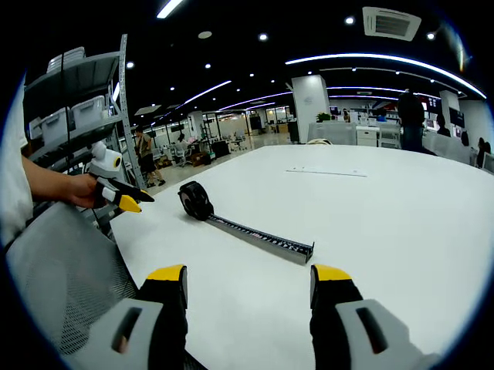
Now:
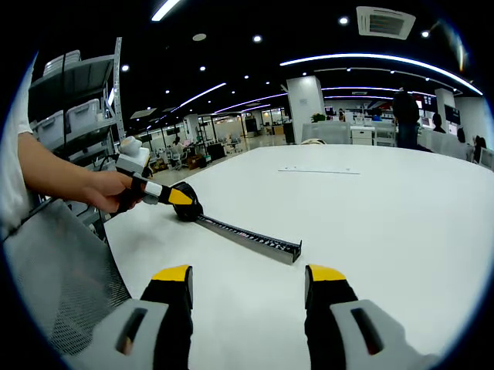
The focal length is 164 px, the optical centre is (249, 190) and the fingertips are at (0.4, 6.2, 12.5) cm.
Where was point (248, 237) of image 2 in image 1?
[261, 237]
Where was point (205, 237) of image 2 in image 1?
[217, 236]
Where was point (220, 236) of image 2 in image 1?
[232, 236]
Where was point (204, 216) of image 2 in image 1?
[215, 216]
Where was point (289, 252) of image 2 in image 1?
[302, 253]
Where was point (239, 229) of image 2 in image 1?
[252, 230]
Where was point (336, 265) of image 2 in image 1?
[345, 266]
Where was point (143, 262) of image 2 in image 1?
[152, 262]
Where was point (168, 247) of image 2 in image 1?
[179, 247]
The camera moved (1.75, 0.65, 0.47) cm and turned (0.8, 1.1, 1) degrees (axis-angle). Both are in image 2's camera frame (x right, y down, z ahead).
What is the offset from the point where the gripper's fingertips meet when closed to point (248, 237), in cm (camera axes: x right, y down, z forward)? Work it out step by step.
In image 1: (261, 237)
Lens distortion: too large to triangulate
Depth: about 26.1 cm
Right of the camera: about -0.2 cm
Down from the camera: about 7.7 cm
From the fingertips = (right, down, depth) - fingertips = (-0.2, 7.7, 26.1) - (0.4, 6.2, 12.5) = (-0.6, 1.5, 13.6) cm
Would the fingertips close on that exact spot? no
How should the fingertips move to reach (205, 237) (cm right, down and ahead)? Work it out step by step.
In image 1: (217, 236)
Lens distortion: small
With the camera's turn undone = (217, 236) rotated by (-0.8, -1.1, -1) degrees = (214, 239)
Shift in x = 214 - 205 = 9 px, too small to triangulate
Depth: about 29.8 cm
Right of the camera: about -8.4 cm
Down from the camera: about 9.0 cm
From the fingertips = (right, down, depth) - fingertips = (-8.4, 9.0, 29.8) - (0.4, 6.2, 12.5) = (-8.8, 2.8, 17.3) cm
Would the fingertips close on that exact spot? no
